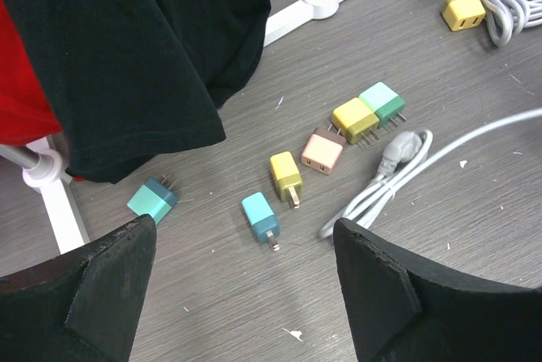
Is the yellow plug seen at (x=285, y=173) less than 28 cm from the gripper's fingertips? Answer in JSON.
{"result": true}

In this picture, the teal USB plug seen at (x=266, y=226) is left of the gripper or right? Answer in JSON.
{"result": "right"}

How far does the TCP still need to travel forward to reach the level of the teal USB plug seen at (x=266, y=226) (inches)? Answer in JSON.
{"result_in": 4.1}

